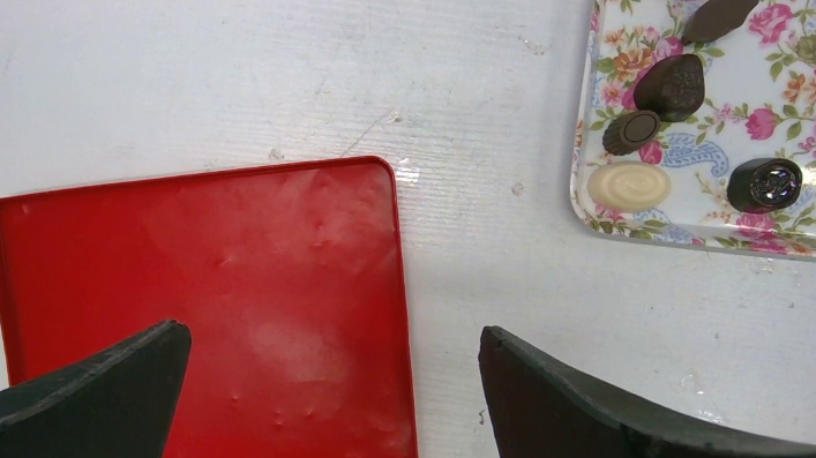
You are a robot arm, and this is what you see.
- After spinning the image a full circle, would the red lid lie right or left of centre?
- Left.
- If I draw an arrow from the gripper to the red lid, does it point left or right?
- Left.
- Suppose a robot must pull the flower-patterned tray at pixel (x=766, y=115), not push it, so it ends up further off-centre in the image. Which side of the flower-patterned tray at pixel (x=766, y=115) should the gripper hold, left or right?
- Right.
